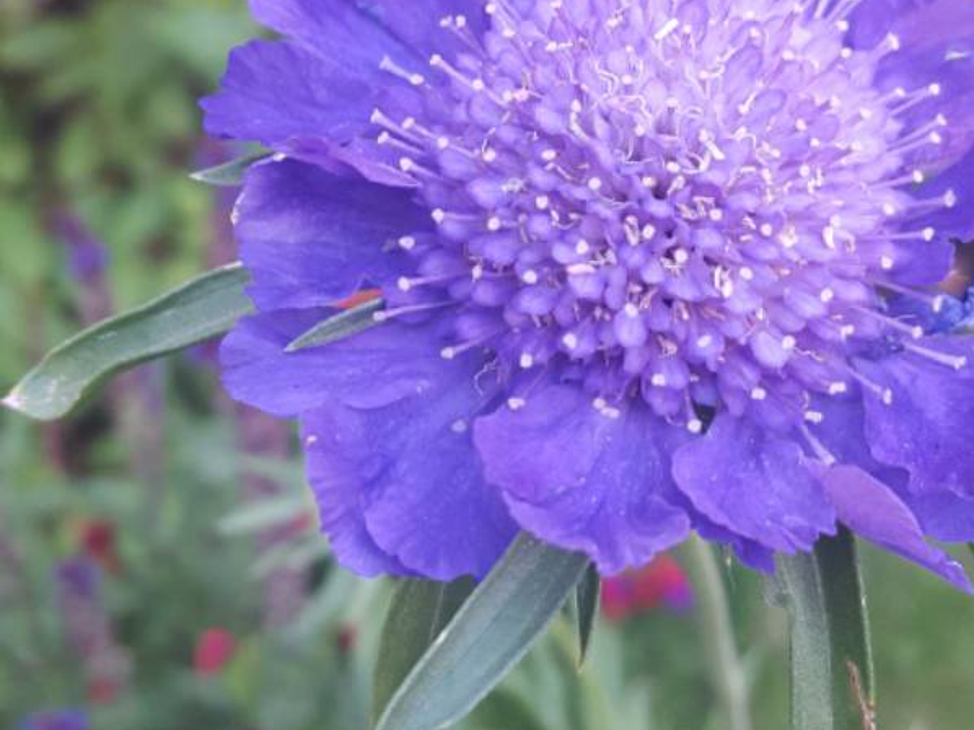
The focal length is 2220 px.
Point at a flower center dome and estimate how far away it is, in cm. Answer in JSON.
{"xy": [663, 180], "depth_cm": 16.3}
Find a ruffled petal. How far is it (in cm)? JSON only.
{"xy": [334, 364], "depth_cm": 15.8}
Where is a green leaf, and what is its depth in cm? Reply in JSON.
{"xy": [474, 647], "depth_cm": 14.9}
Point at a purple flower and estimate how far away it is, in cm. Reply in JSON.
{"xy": [640, 191], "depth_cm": 16.1}
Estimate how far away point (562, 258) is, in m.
0.158
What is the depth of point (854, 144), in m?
0.164
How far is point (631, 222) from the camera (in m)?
0.160
